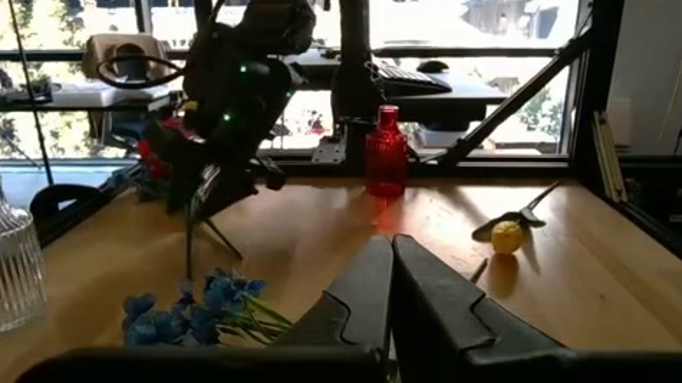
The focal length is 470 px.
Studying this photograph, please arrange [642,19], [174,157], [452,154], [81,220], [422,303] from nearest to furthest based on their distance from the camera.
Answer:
[422,303] < [174,157] < [81,220] < [452,154] < [642,19]

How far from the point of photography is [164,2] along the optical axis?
3.233m

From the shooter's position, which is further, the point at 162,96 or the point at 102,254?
the point at 162,96

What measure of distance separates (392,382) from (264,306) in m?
0.119

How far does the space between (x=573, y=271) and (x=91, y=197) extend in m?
0.586

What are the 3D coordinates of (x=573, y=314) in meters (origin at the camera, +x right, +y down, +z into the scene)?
(0.204, 0.108, 0.406)

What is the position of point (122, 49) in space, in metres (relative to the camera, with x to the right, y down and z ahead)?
(-1.395, -0.910, 2.951)

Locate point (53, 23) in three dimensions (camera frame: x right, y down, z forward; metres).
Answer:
(-2.003, -1.172, 3.211)

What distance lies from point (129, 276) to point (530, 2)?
11.303 ft

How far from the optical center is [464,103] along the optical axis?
1.104 metres

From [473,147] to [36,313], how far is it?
0.613 metres

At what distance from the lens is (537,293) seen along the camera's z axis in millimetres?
440

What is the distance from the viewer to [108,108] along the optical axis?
73.88 inches

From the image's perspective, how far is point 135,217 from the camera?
604 millimetres

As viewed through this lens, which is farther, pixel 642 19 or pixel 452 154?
pixel 642 19

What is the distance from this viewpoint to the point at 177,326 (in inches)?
14.39

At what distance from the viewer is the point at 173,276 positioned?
1.550ft

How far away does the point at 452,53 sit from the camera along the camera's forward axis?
334.3 cm

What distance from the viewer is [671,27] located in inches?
117.07

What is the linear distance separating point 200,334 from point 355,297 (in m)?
0.312

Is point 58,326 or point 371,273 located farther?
point 58,326

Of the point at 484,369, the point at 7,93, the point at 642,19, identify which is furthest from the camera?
the point at 642,19

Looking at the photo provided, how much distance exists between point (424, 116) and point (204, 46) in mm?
728
